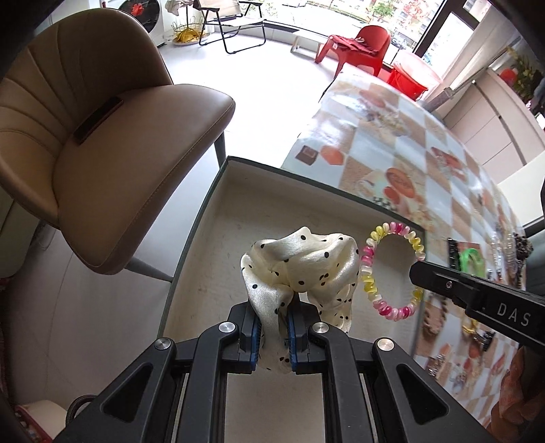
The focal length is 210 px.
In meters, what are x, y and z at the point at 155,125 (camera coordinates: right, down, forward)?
(-0.250, -0.224, 0.342)

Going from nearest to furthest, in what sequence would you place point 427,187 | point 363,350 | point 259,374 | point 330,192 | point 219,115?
point 363,350 < point 259,374 < point 330,192 < point 427,187 < point 219,115

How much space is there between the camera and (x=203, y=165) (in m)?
0.824

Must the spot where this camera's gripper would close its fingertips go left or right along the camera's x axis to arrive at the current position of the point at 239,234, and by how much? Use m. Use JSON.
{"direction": "left", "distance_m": 0.029}

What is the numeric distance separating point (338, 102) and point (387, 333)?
30.9cm

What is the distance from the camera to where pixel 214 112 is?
38.0cm

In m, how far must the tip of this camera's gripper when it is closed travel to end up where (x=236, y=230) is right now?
0.065

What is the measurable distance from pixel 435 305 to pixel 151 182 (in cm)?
45.5

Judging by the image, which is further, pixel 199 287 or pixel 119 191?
pixel 119 191

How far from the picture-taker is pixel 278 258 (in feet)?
0.277

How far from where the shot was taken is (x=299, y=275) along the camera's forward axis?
83 millimetres

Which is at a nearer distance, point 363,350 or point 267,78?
point 363,350

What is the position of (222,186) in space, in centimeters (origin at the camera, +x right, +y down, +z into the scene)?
(-4.3, -3.8, 16.6)

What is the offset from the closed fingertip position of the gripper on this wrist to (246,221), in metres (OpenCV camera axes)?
(-0.025, -0.044, 0.047)

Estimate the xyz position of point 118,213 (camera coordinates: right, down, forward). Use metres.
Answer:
(-0.264, -0.033, 0.280)

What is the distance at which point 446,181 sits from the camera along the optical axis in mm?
256

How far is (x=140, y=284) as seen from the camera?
2.129ft

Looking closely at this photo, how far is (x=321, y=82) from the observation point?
1.153 metres

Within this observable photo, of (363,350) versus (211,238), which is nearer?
(363,350)

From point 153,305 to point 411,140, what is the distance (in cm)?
86.8

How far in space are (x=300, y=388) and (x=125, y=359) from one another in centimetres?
81.4

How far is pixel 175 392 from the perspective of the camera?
0.053m

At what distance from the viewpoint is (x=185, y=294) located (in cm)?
14.5

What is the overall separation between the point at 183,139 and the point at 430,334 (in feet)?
1.623

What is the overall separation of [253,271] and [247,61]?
1640mm

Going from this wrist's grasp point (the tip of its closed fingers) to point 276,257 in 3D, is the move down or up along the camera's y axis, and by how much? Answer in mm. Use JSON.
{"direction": "up", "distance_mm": 25}

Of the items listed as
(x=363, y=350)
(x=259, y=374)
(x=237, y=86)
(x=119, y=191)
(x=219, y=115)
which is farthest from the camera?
(x=237, y=86)
